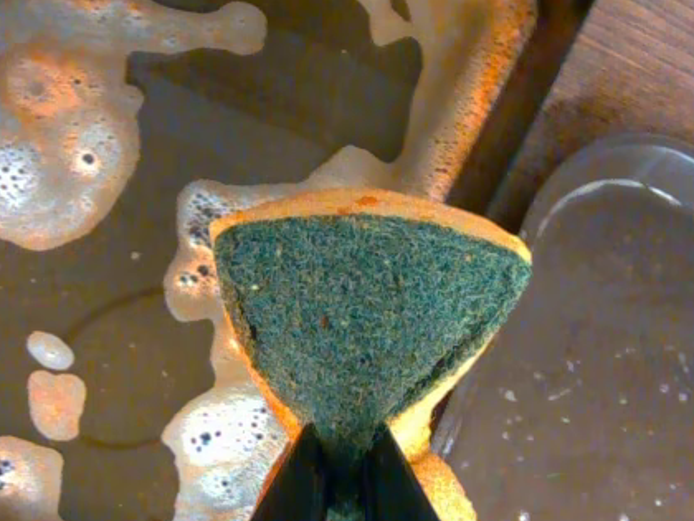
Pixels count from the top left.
Could you estimate how far the dark-brown tray at (646, 376) is from the camera?
1: 408 millimetres
2: 837 millimetres
3: 199 millimetres
3
The spot at pixel (154, 55) from the sponge at (366, 303), distance?
1: 134 millimetres
2: 251 millimetres
1
which of the spot at pixel (179, 258) and the sponge at (366, 303) does the camera see from farther away
1: the sponge at (366, 303)
2: the spot at pixel (179, 258)
2
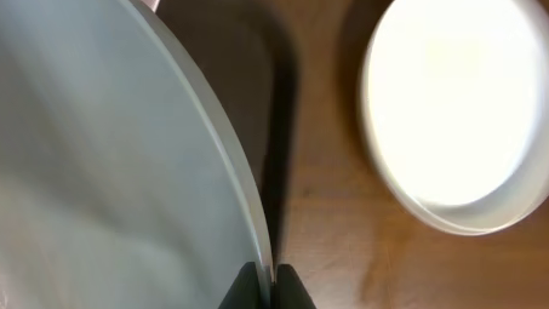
Could you estimate how far the clean white plate at (467, 92) is from the camera?
1: 71 millimetres
2: 604 millimetres
3: 146 millimetres
4: 297 millimetres
4
The spot at pixel (542, 166) from the clean white plate at (467, 92), distance?
1: 45 millimetres
2: 84 millimetres
2
which of the spot at pixel (211, 51) and the spot at pixel (430, 103) does the camera see from farther away
1: the spot at pixel (430, 103)
2: the spot at pixel (211, 51)
1
